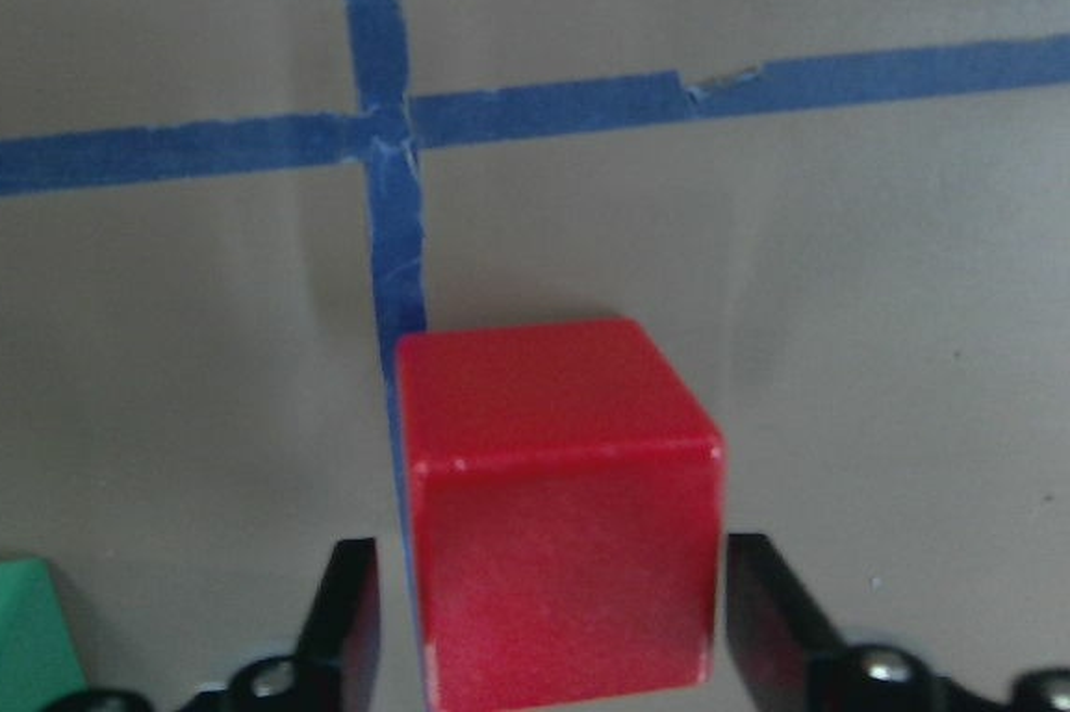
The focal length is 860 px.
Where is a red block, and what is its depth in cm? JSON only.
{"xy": [564, 460], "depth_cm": 13.3}
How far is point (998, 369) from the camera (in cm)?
19.4
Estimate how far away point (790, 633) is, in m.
0.12
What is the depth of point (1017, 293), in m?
0.19
